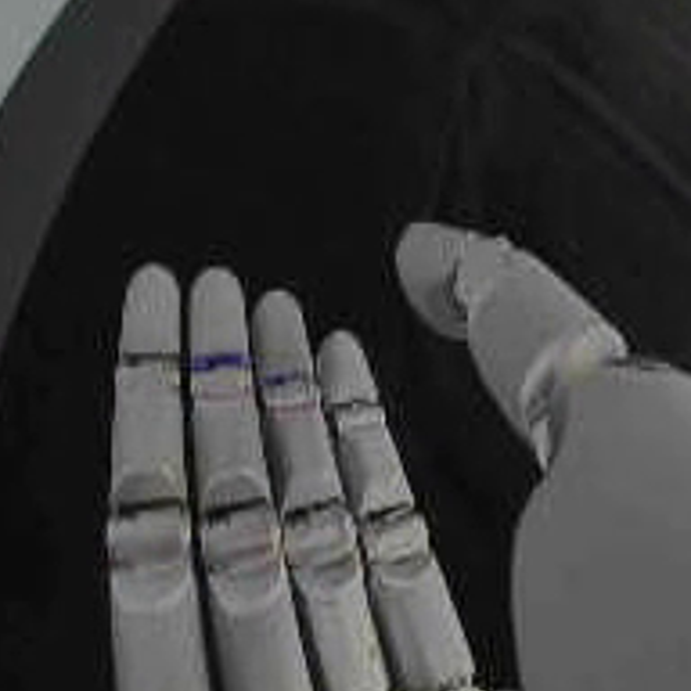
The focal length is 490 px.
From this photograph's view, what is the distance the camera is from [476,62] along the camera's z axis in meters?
0.817

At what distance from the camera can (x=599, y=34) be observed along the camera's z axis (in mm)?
943

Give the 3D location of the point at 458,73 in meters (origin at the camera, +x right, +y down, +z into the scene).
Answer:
(0.183, -0.392, 0.799)

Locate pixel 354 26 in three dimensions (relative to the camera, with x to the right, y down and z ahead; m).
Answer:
(-0.005, -0.432, 0.771)

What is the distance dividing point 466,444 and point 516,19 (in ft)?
2.361

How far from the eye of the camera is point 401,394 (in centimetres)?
62.0

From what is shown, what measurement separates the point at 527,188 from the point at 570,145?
15.6 centimetres

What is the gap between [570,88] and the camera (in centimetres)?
87.1

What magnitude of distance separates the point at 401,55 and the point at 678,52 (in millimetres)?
881

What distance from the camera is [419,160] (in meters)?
0.734

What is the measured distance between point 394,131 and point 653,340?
563mm

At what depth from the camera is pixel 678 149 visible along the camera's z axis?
3.067 feet

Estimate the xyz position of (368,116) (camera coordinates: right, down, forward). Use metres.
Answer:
(0.027, -0.284, 0.729)

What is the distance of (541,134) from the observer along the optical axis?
817mm

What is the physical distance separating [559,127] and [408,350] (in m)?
0.511

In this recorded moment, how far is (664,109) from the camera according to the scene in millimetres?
951

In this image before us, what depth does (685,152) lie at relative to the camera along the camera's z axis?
0.940 m
